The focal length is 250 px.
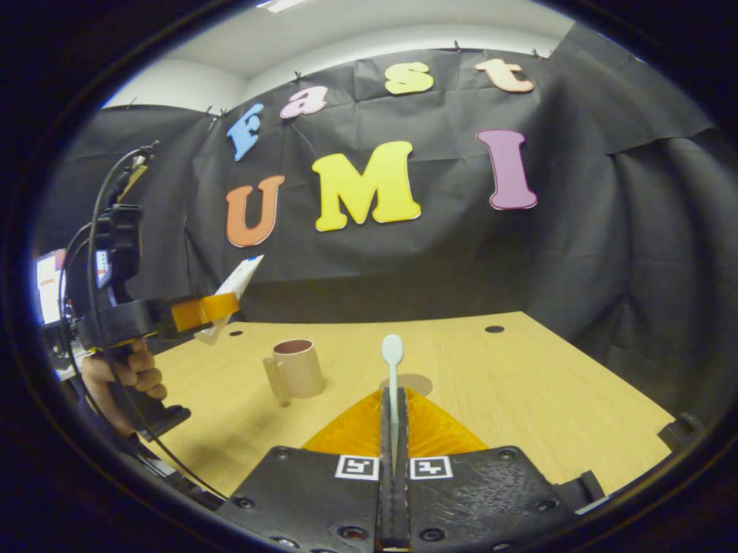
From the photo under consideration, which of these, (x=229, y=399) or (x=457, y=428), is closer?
(x=457, y=428)

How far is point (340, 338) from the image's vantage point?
668 millimetres

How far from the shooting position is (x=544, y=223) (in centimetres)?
60.2

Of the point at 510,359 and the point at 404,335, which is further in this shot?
the point at 404,335

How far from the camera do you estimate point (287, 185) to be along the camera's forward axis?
85.0 centimetres

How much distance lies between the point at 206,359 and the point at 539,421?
753 millimetres

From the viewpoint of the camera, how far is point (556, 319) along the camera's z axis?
0.623m

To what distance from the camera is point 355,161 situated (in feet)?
2.544

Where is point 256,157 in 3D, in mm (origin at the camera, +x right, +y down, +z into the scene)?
(-514, -594, 890)

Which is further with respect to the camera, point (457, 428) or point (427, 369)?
point (427, 369)

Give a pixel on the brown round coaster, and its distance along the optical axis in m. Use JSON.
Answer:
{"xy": [415, 382], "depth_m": 0.383}

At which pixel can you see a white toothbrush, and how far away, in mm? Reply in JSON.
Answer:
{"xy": [393, 349], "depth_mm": 161}

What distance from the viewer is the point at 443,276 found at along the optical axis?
735 millimetres

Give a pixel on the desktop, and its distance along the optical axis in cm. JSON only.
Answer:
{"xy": [556, 400], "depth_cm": 22.9}

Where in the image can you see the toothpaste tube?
(239, 279)

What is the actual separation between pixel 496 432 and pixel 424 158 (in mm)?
811

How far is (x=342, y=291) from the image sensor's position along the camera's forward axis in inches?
32.06

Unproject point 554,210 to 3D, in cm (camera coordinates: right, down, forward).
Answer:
(56.6, -24.4, 58.1)

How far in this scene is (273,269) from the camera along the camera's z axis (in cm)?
87.0

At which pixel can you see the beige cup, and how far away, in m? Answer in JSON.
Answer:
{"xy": [298, 368], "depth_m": 0.346}

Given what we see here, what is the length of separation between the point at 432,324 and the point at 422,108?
34.17 inches

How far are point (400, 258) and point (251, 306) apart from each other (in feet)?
2.093
